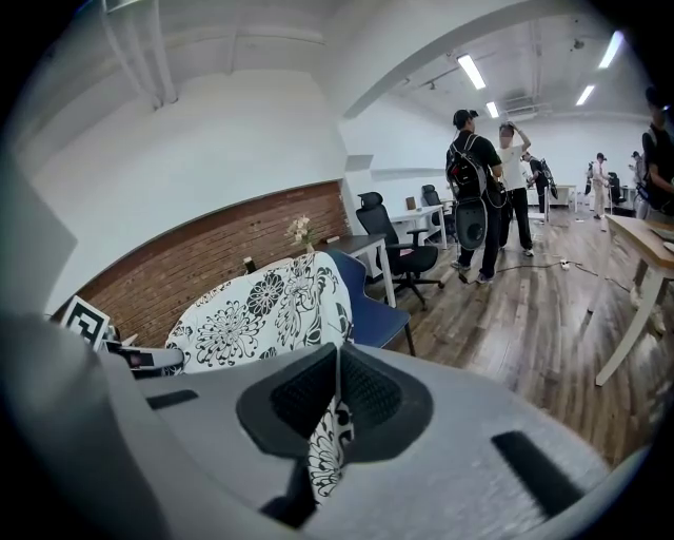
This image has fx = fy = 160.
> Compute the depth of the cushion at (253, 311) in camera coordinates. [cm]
I'd estimate 27.6 cm.
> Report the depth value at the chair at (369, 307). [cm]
Around 100.6 cm.
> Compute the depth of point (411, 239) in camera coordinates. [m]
Roughly 2.713 m.
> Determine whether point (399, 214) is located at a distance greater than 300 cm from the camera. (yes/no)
no
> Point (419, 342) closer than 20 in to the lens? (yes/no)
no
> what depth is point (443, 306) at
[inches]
The depth is 51.3 in.
